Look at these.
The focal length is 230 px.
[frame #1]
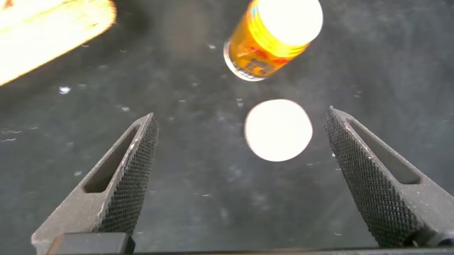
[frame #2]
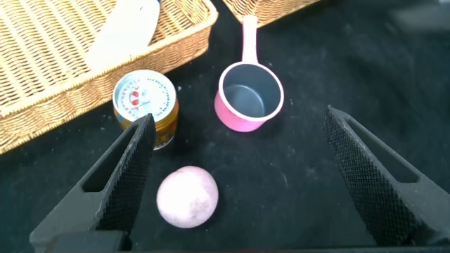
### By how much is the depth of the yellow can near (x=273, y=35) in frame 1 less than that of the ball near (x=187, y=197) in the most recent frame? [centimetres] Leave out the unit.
4.8

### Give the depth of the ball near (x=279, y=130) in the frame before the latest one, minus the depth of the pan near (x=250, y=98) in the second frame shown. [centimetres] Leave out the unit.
-11.0

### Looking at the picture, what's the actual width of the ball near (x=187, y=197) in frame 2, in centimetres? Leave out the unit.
6.7

